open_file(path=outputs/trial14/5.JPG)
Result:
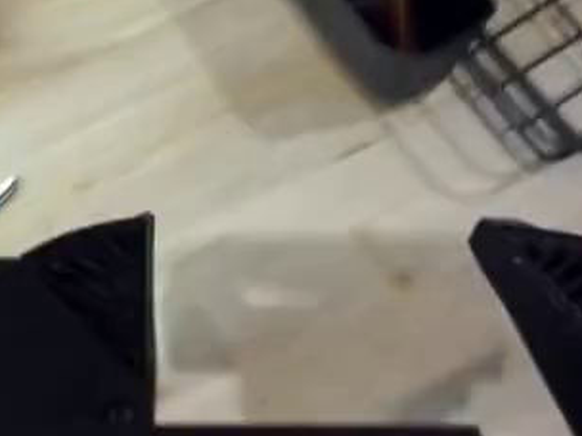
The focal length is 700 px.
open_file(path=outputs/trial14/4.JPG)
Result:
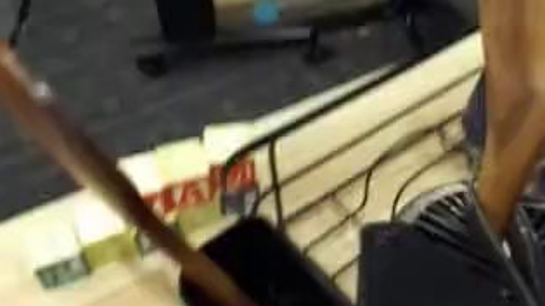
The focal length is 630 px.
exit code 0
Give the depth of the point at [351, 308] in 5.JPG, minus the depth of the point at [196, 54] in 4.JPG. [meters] -1.448m
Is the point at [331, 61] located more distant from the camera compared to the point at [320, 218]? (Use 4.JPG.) yes
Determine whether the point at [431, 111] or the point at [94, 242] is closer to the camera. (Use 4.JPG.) the point at [94, 242]
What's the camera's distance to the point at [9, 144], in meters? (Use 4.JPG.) ~1.661m
